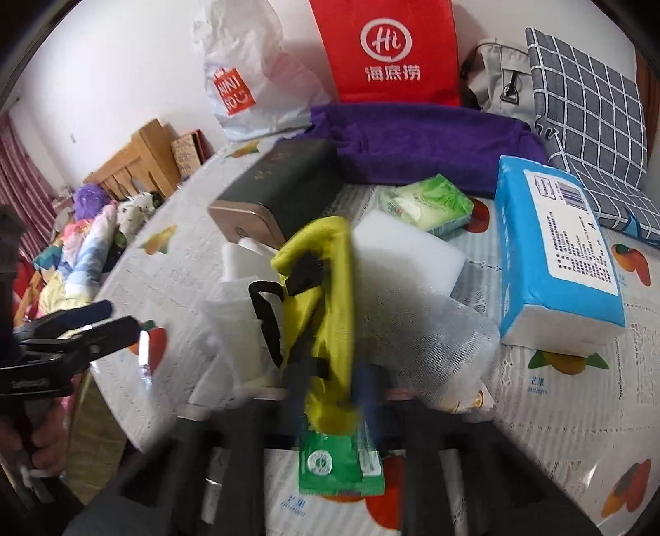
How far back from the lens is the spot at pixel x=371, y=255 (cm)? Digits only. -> 16.5
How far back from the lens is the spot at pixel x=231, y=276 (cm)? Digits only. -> 15.5
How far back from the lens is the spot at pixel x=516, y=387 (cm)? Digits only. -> 12.4
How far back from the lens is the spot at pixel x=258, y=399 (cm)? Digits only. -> 7.6
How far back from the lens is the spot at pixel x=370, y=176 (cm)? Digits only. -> 25.9
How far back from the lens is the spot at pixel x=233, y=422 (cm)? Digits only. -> 6.3
